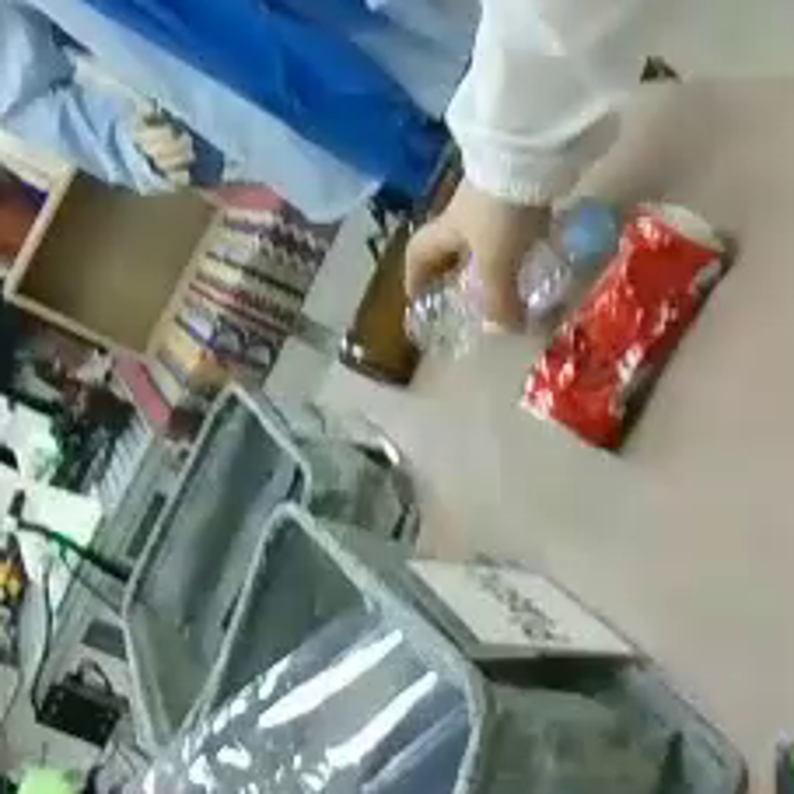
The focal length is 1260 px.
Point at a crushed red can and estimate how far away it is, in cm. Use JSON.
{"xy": [596, 372], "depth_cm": 61.6}
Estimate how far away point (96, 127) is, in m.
1.387
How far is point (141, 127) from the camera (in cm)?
130.1
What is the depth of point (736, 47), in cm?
247.1
